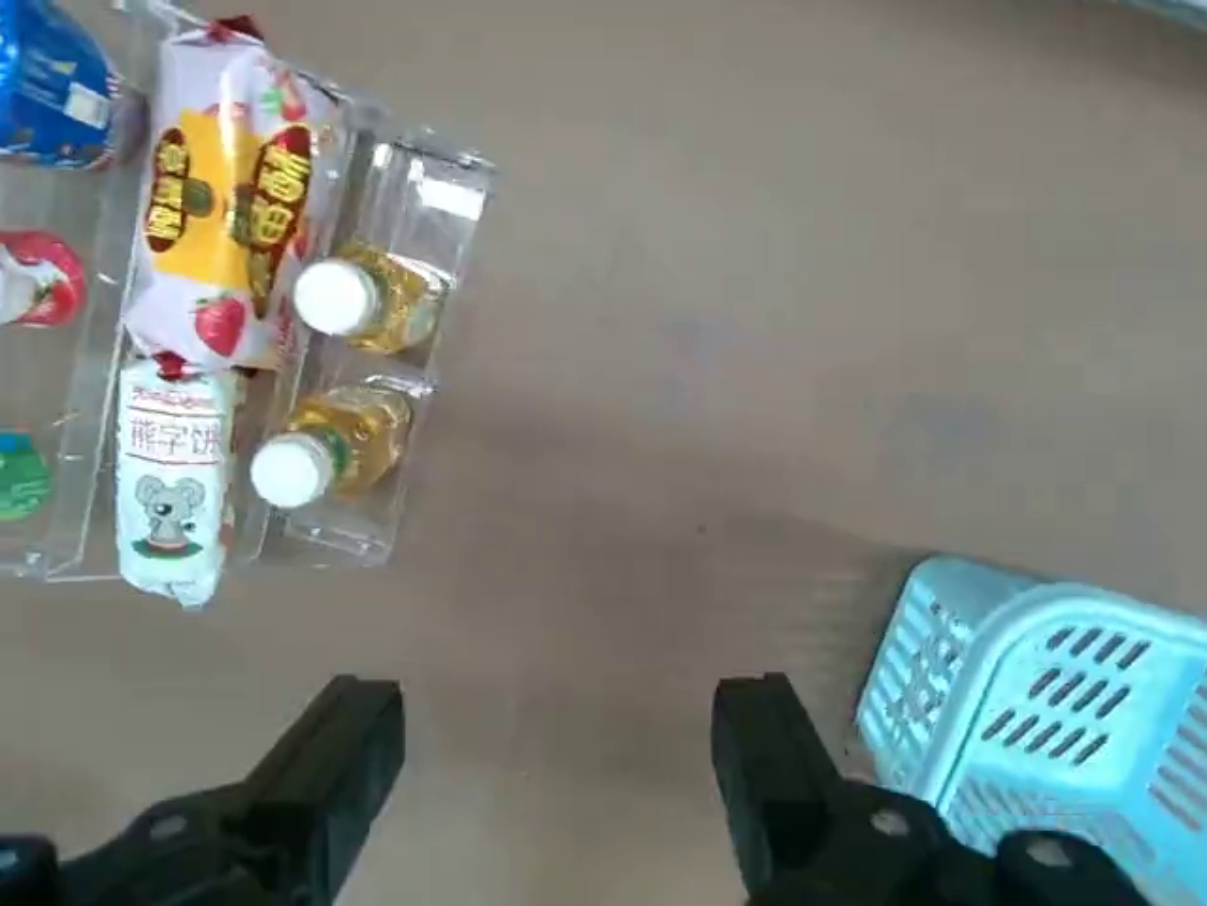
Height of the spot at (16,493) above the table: 0.16 meters
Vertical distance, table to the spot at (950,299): 0.00 meters
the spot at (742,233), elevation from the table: 0.00 meters
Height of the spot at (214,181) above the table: 0.17 meters
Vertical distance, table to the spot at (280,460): 0.16 meters
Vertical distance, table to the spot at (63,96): 0.22 meters
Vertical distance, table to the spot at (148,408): 0.17 meters
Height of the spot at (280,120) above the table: 0.15 meters
